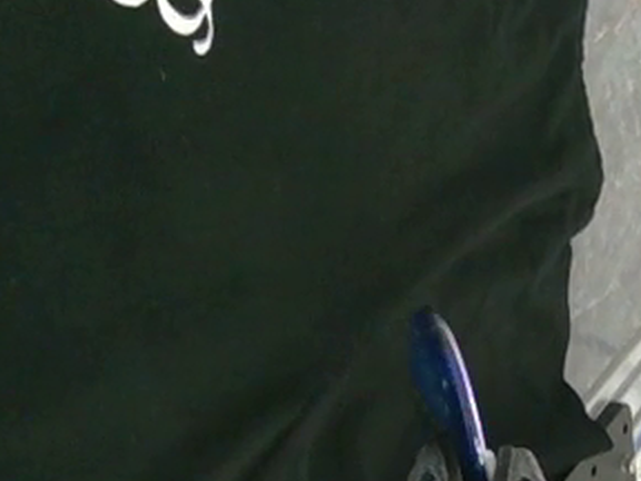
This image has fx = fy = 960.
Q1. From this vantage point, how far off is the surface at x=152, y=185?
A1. 25.8 centimeters

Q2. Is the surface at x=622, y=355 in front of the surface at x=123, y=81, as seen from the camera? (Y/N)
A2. N

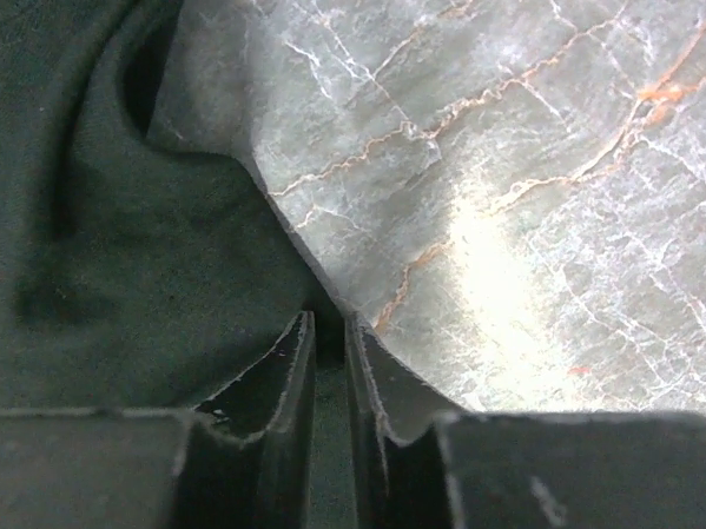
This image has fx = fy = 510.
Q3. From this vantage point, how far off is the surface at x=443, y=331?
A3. 15.1 centimeters

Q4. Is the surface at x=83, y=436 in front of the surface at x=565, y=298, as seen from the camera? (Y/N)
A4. Y

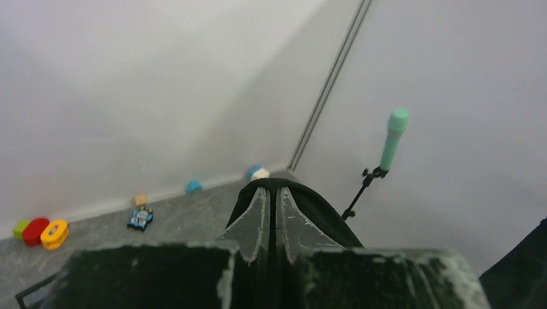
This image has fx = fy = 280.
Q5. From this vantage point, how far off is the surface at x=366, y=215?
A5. 100.5 centimeters

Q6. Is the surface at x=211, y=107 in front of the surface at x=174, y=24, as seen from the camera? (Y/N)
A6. N

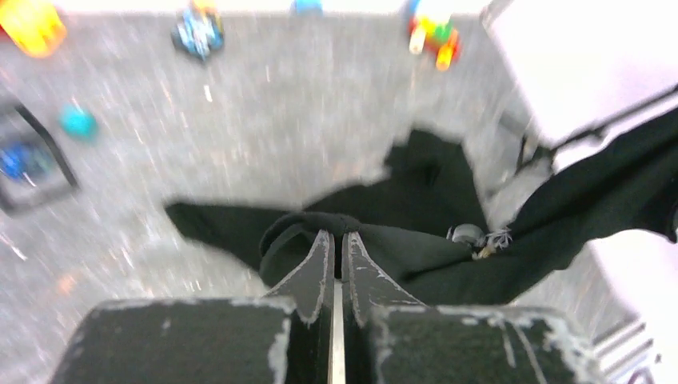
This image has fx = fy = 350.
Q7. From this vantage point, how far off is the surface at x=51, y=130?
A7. 41.2 centimeters

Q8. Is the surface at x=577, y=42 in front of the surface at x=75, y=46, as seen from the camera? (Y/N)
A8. N

